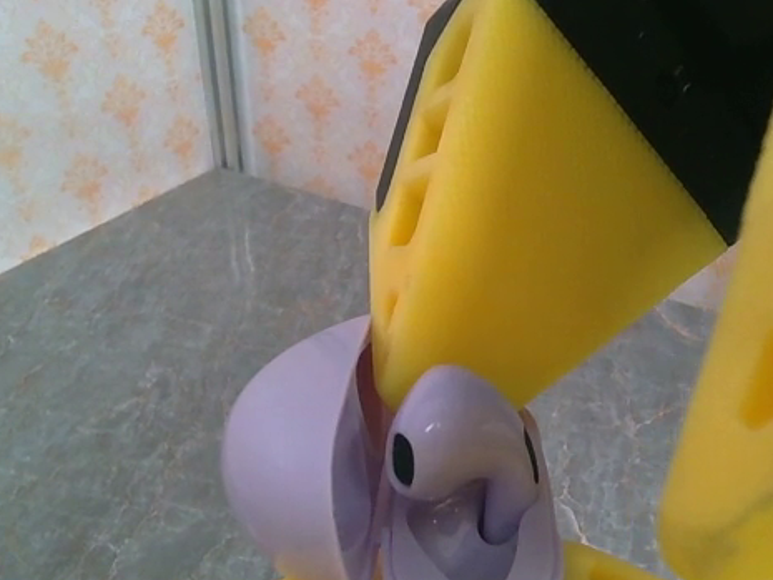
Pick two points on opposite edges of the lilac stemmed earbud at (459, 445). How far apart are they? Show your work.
Physical span: about 1.8 cm
Edges: (397, 412), (537, 488)
Span in the image = sqrt((537 - 397)^2 + (488 - 412)^2) = 159 px
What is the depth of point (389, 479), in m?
0.072
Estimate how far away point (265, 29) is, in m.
0.751
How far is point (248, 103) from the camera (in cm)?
81.3
